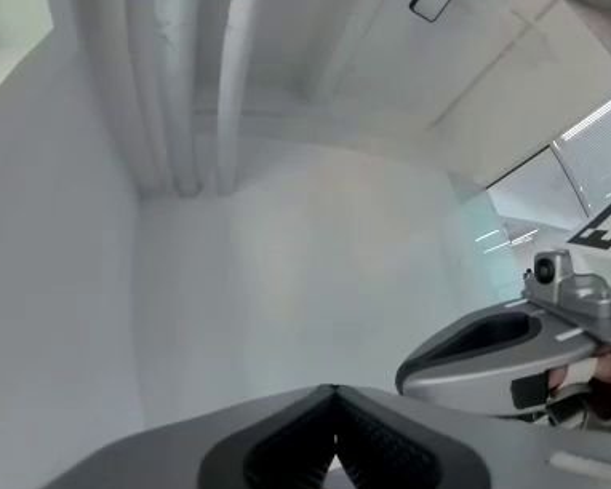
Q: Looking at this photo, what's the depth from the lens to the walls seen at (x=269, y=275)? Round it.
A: ~1.2 m
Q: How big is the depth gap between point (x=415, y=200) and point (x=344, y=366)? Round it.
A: ~0.6 m
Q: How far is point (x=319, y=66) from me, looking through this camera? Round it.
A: ~1.7 m
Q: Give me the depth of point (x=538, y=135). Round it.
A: ~1.6 m
